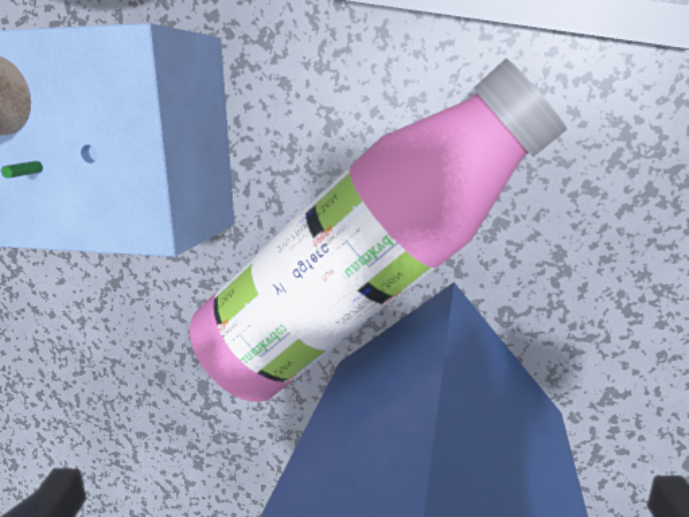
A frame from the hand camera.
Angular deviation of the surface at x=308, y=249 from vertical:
60 deg
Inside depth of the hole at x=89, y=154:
0.004 meters
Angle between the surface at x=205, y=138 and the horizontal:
90 deg
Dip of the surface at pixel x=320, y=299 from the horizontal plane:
9 deg
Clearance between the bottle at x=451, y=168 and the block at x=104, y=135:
0.017 meters
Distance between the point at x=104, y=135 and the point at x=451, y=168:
0.115 meters
